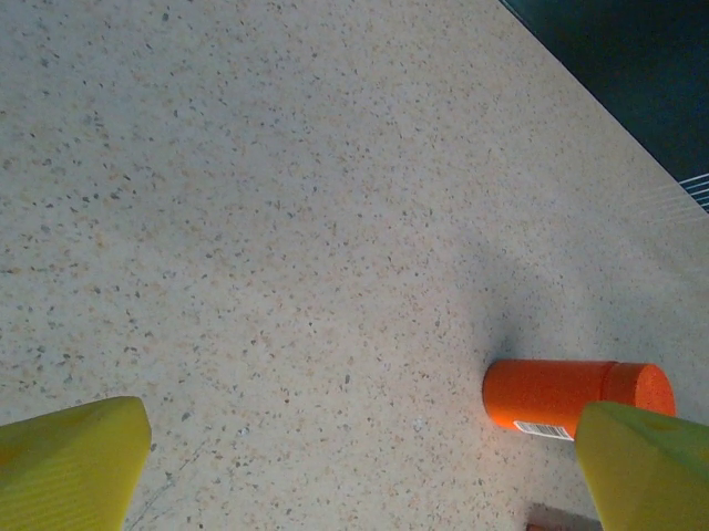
camera range to the point at <104, 262> = 0.20m.
straight-line distance the point at <99, 445> to the point at <80, 65> = 0.21m.
distance between the point at <301, 360> and the point at <191, 135> = 0.14m.
